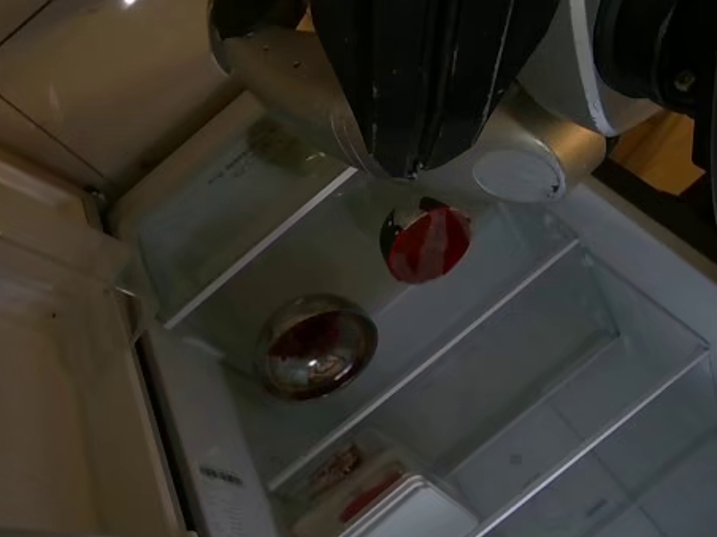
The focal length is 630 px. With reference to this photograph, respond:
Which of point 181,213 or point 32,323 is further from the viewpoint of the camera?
point 181,213

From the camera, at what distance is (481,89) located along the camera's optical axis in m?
0.079

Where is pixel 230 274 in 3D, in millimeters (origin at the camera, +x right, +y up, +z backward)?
(-155, -7, -764)

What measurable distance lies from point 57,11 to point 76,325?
16.31 inches

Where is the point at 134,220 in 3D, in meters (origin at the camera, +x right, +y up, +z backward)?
(-0.325, 0.069, -0.906)

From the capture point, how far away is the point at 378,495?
2.169 feet

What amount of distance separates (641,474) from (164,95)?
0.815m

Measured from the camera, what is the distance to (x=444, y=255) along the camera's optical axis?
0.819m

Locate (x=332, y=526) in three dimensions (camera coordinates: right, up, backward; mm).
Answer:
(-27, -269, -666)

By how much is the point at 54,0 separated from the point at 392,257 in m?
0.529

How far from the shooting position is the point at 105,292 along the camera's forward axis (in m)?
0.659

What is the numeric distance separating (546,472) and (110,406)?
1.353 feet

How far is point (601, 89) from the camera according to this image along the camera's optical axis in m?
0.247

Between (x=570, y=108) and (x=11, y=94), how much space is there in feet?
2.575

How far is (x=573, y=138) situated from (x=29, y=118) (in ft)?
2.465

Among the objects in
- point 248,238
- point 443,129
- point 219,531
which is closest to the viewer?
point 443,129

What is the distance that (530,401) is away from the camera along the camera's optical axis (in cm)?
89.4

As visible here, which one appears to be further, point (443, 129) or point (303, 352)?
point (303, 352)

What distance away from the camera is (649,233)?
53.2 centimetres

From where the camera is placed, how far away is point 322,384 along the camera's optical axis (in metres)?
0.841

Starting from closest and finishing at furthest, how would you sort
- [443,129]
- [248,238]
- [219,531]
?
[443,129] → [219,531] → [248,238]

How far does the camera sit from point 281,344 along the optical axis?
0.811 metres

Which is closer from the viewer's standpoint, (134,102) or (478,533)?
(478,533)
